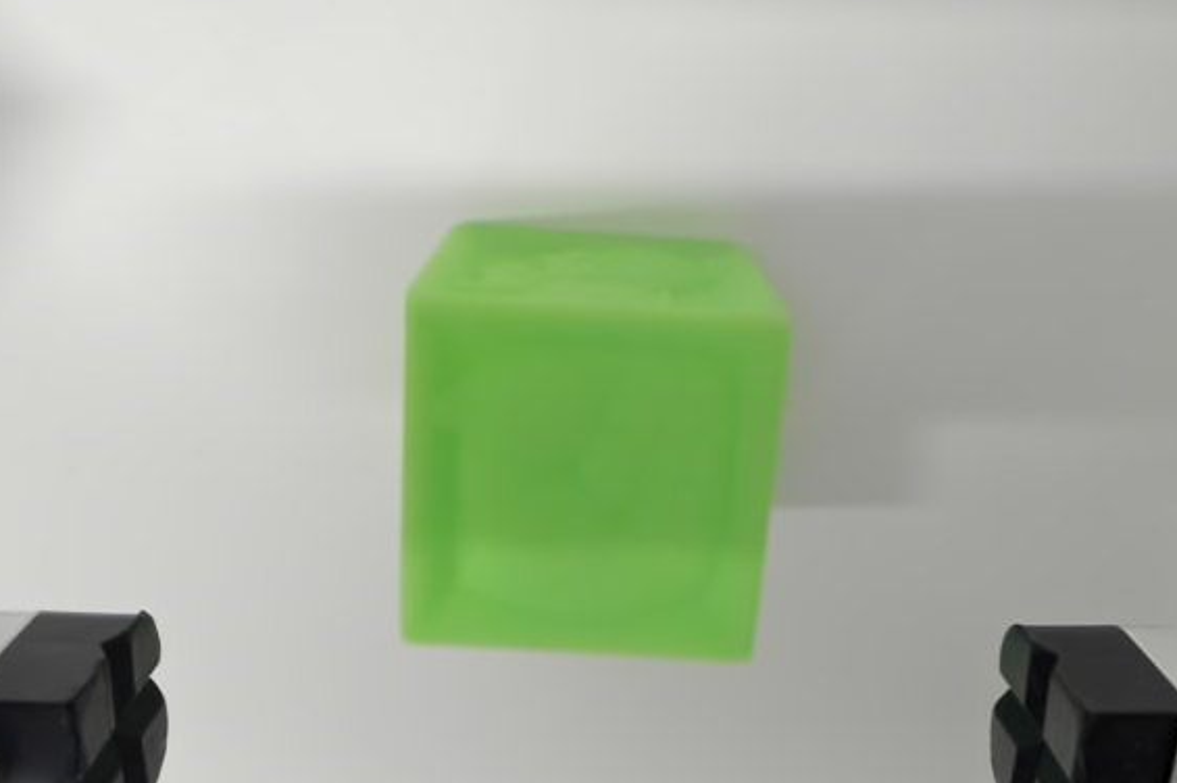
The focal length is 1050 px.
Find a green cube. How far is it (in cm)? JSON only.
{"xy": [596, 375], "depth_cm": 14.6}
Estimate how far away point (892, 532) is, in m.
0.21
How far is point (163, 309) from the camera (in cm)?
19.7
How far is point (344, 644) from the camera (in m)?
0.22
